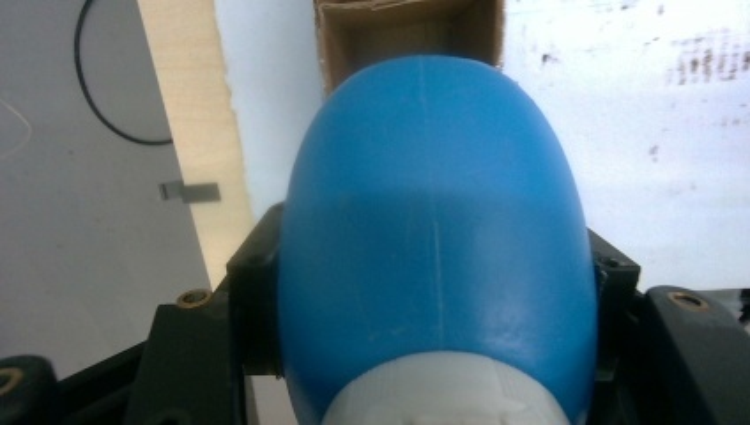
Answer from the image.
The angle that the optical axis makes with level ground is 69 degrees.
